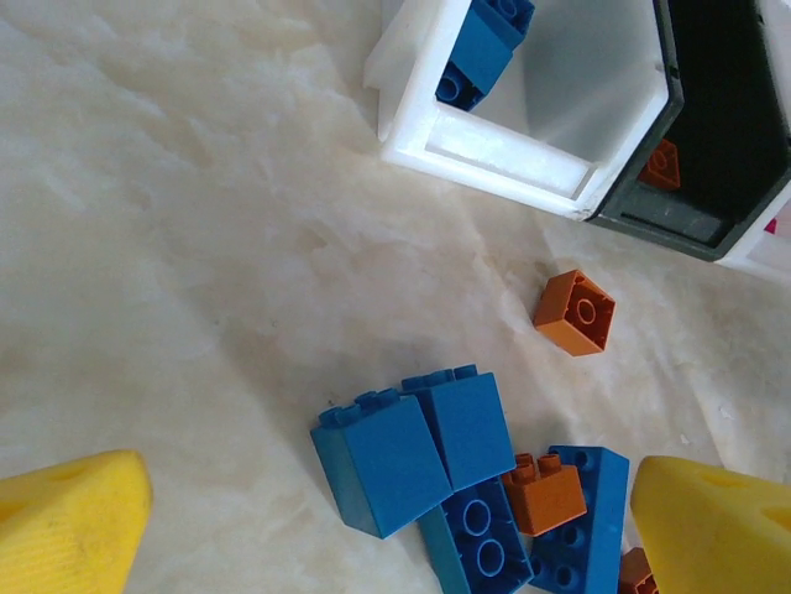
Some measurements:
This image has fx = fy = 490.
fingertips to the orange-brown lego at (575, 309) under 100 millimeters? nope
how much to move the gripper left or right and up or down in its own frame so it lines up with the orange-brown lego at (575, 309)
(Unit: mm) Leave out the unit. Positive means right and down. [92, 39]
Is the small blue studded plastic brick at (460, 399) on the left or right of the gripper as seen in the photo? right
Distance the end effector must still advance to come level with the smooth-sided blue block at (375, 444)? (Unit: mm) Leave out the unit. 57
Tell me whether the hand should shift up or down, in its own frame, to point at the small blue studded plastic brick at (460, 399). down
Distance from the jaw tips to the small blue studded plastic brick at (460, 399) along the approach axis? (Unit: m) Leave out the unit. 0.081
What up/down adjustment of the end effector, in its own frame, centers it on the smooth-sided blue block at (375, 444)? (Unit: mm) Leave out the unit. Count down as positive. 44
